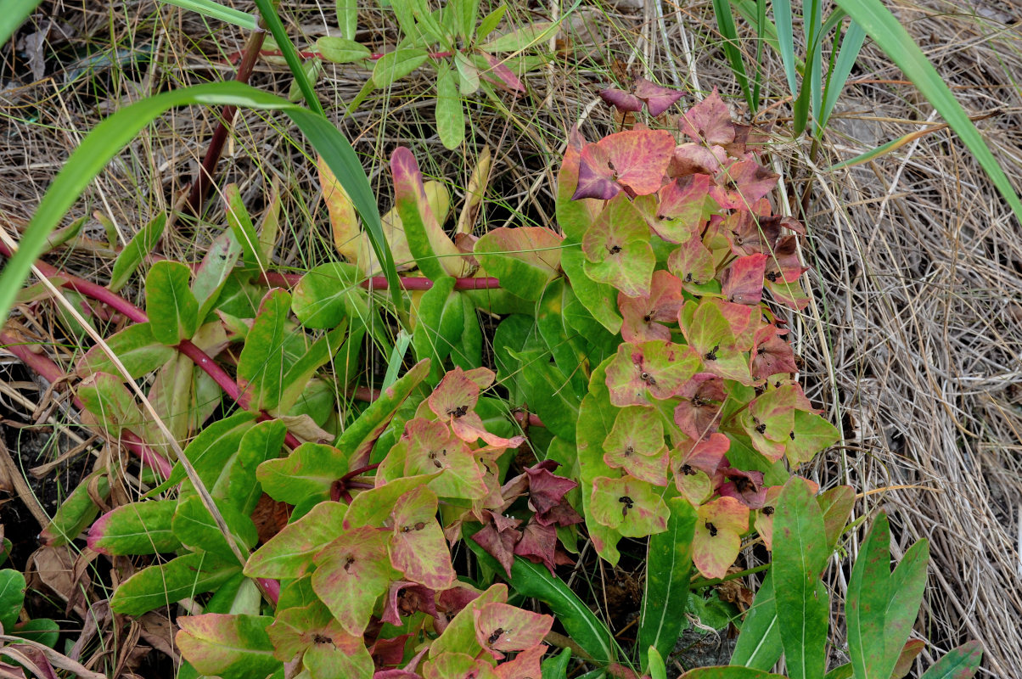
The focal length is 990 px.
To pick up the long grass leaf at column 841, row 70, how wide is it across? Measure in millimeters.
7
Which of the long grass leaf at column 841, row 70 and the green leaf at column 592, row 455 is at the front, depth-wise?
green leaf
